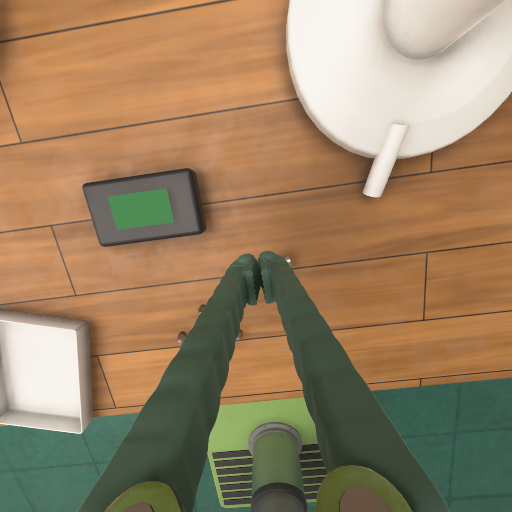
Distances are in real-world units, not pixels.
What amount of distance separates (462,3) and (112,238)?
47.9 cm

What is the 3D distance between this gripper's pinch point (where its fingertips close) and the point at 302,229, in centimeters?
18.6

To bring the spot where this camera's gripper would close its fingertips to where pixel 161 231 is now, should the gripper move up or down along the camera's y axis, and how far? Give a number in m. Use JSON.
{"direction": "up", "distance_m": 0.055}

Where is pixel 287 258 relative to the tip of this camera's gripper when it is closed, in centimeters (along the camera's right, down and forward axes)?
(4.9, -1.3, 15.4)

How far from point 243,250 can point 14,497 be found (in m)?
2.809

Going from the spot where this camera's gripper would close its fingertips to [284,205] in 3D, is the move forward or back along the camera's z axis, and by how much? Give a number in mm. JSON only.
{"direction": "forward", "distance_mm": 149}

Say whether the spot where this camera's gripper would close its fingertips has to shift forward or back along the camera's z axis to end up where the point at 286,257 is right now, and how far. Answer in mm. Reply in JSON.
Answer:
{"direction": "forward", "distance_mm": 156}

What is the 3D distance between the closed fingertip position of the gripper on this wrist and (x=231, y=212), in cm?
18.3

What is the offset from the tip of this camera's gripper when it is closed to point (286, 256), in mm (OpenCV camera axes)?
(48, -17, 157)

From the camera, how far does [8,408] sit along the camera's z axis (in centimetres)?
49.3

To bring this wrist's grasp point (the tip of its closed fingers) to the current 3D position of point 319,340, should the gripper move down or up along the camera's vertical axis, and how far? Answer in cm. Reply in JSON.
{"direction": "down", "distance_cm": 1.9}

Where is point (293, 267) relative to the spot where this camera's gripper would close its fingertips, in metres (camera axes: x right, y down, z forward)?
(0.063, 0.003, 0.176)

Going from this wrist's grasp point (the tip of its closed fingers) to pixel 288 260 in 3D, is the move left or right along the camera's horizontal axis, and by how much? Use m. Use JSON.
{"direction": "right", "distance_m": 0.051}

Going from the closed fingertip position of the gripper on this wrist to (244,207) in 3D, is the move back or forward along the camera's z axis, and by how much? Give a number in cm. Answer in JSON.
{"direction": "forward", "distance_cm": 15.1}

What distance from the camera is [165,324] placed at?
0.442m

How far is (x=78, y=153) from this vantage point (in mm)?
368

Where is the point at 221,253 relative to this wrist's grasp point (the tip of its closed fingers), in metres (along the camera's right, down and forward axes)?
(-0.063, -0.022, 0.172)

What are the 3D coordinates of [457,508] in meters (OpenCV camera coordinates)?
(1.429, 1.790, 1.654)

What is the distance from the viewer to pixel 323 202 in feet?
1.247
